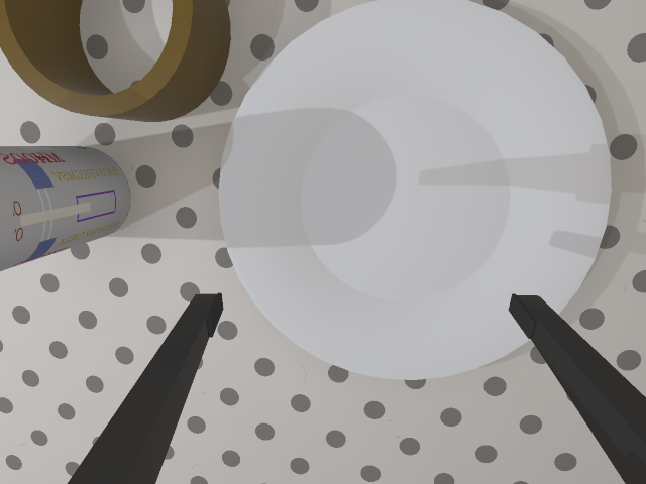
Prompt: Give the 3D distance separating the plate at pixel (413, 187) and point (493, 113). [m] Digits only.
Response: 0.052

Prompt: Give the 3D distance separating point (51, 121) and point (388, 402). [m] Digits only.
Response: 0.258

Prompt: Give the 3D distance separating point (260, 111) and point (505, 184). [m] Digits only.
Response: 0.130

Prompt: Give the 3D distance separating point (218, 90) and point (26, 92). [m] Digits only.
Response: 0.113

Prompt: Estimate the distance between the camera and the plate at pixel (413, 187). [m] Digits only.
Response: 0.220

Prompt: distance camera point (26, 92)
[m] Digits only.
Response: 0.237

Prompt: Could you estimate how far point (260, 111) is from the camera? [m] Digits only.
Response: 0.210

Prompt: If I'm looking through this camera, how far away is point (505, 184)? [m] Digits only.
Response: 0.215

